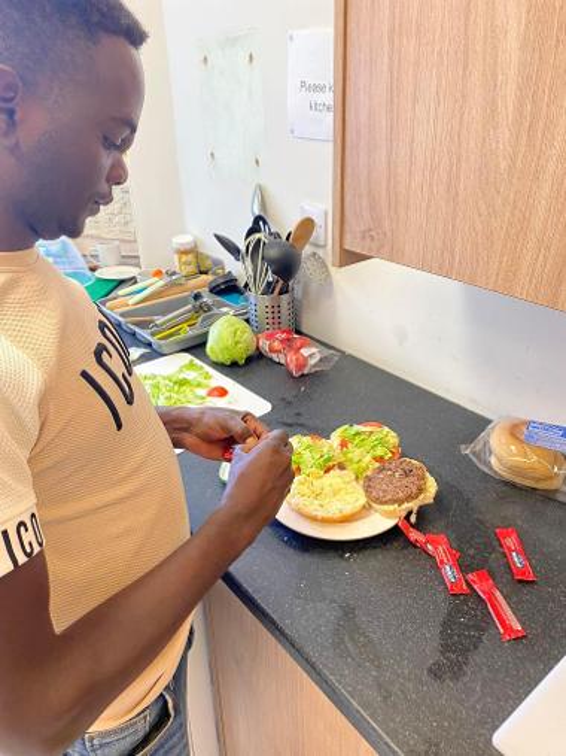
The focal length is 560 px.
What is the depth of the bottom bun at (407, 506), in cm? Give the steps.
Edges: (376, 512), (435, 479)
Physical span ≈ 10.0 cm
Span in the image = √((435 − 376)² + (512 − 479)²) = 68 px
Distance from the camera = focal length × physical span ÷ span in the image = 560 × 10.0 ÷ 68 = 82.4 cm
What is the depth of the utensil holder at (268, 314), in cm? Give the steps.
Edges: (247, 312), (295, 312)
Physical span ≈ 11.6 cm
Span in the image = 295 − 247 = 48 px
Distance from the camera = focal length × physical span ÷ span in the image = 560 × 11.6 ÷ 48 = 135.3 cm
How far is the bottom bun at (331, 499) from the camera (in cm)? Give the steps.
Edges: (286, 499), (366, 499)
Physical span ≈ 12.1 cm
Span in the image = 366 − 286 = 80 px
Distance from the camera = focal length × physical span ÷ span in the image = 560 × 12.1 ÷ 80 = 84.7 cm
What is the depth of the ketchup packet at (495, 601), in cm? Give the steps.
Edges: (475, 570), (516, 639)
Physical span ≈ 9.9 cm
Span in the image = √((516 − 475)² + (639 − 570)²) = 80 px
Distance from the camera = focal length × physical span ÷ span in the image = 560 × 9.9 ÷ 80 = 69.3 cm
